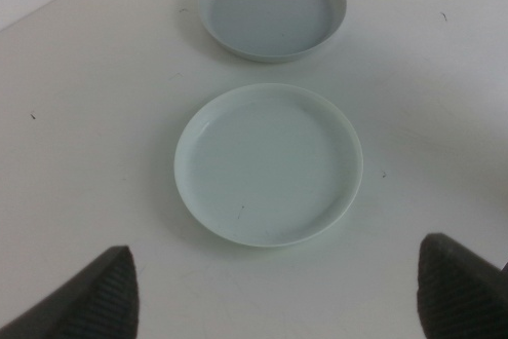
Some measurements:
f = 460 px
Q1. How wide does the pale mint green bowl located at <268, 163> measure (inches)?
A1. 7.6

Q2. Which of the pale mint green bowl located at <268, 163> or the grey-blue bowl located at <271, 11> is the shorter distance from the camera?
A2. pale mint green bowl

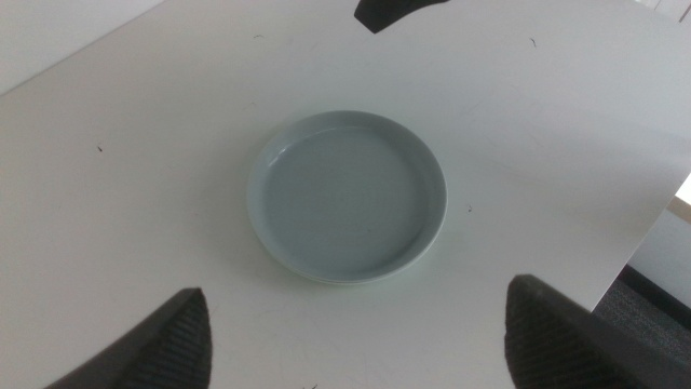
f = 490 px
Q3. How wide does the bowl measure (inches)?
A3. 7.5

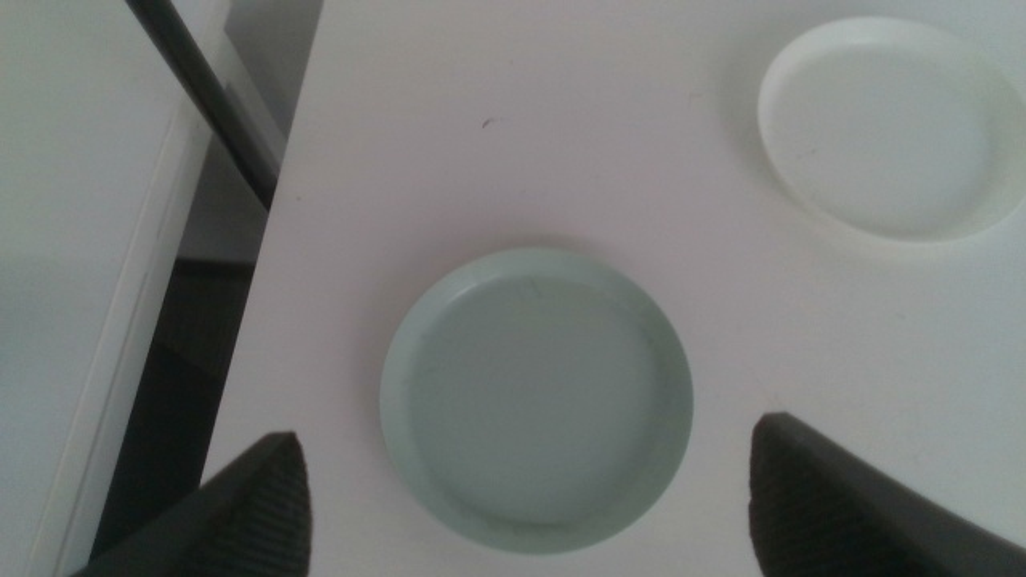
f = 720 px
Q4. How wide does the mint green bowl measure (inches)?
A4. 7.3

